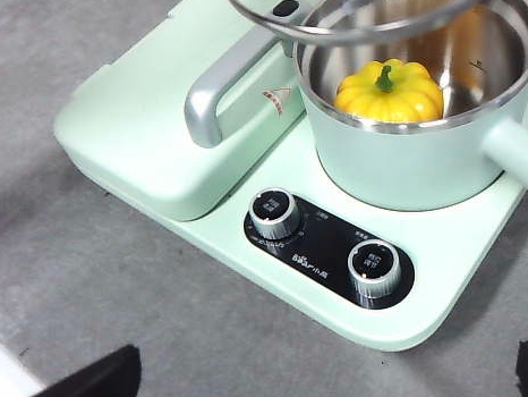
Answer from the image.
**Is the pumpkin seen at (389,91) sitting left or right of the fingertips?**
right

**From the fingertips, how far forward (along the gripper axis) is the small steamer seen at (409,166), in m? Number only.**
0.207

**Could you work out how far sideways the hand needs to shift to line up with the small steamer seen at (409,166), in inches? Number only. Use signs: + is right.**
+2.0

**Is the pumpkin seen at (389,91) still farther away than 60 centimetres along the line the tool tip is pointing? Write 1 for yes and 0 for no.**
0

